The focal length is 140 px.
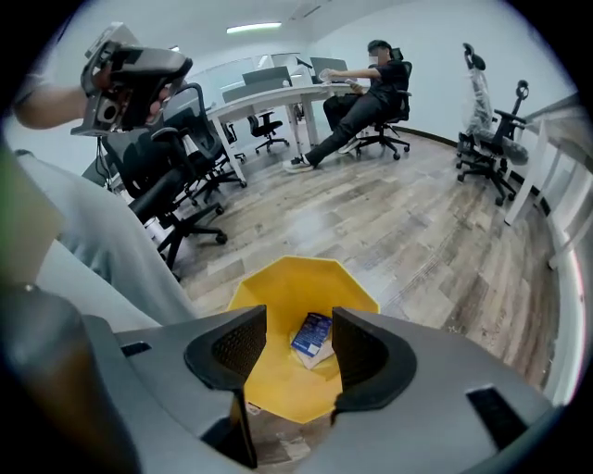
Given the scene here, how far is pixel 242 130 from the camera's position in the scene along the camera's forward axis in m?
2.877

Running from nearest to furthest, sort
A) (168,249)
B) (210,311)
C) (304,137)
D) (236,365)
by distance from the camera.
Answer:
(236,365)
(210,311)
(168,249)
(304,137)

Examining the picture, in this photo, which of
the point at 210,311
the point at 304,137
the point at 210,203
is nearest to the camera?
the point at 210,311

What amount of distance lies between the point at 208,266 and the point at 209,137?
1049mm

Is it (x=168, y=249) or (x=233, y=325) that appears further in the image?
(x=168, y=249)

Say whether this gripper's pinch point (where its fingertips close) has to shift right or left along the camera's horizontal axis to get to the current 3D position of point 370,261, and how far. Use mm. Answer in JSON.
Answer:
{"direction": "right", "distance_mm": 282}

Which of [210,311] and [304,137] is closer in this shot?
[210,311]

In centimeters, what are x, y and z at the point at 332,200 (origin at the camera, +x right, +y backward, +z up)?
(20.4, -80.4, 23.3)

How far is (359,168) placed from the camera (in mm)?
1034

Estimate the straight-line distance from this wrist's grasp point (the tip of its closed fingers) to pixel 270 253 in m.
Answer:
0.541

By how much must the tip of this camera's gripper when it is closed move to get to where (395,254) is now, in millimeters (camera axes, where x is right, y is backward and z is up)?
(391, -382, -4)

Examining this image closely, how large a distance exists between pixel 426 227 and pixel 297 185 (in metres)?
0.863

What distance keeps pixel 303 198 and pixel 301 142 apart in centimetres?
196.6

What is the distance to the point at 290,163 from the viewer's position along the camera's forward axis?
1.150 metres

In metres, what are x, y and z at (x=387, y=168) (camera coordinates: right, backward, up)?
(0.744, -0.973, 0.594)

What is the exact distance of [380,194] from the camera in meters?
0.753

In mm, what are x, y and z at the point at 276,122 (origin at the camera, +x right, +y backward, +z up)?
(-359, -1960, 1982)

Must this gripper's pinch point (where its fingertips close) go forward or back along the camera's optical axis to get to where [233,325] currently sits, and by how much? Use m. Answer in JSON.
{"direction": "back", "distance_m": 0.046}

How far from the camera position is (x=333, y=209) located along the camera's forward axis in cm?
74.6

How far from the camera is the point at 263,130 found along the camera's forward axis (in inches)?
79.89

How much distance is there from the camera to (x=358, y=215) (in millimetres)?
677

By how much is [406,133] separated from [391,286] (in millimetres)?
2999

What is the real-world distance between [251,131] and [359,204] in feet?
7.991

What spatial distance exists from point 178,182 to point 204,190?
97.2 cm

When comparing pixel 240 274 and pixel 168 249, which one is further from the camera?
pixel 168 249

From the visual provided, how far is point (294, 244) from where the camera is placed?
63.9 cm

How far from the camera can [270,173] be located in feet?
4.485
